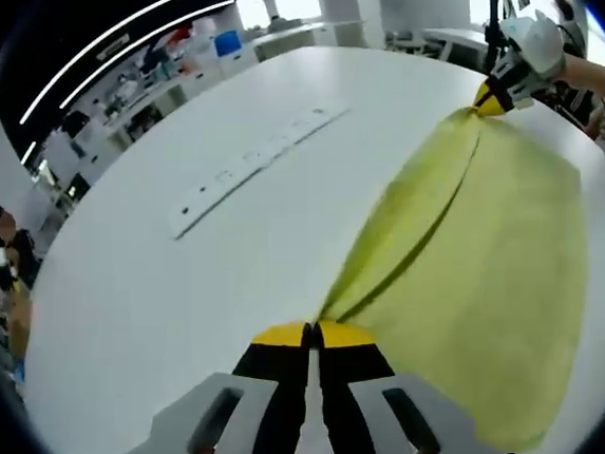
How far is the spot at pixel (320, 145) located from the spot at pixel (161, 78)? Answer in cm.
555.2 cm.
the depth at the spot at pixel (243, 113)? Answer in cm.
38.1 cm.
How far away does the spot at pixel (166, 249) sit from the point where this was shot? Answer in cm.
22.1 cm.
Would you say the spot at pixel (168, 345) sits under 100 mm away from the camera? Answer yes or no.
No.
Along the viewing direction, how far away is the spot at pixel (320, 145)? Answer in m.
0.255 m.
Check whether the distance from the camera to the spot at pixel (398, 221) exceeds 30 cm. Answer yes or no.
No.
